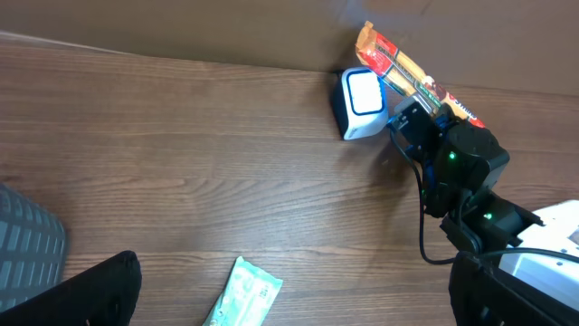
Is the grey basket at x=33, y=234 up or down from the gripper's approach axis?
down

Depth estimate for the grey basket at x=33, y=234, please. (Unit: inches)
13.5

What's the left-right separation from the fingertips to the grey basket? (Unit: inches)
left 12.0

